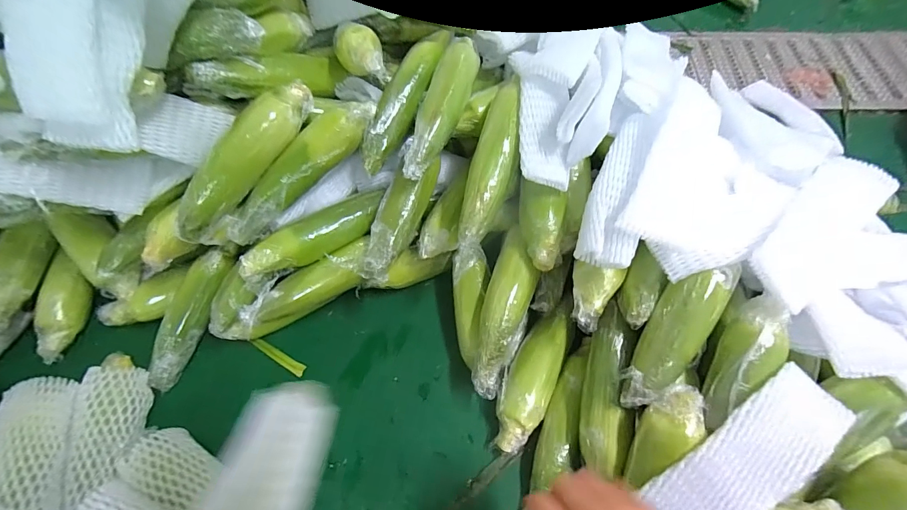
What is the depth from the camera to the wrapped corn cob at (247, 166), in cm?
48.0
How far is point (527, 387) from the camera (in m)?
0.488
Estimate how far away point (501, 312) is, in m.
0.486
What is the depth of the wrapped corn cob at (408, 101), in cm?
53.0
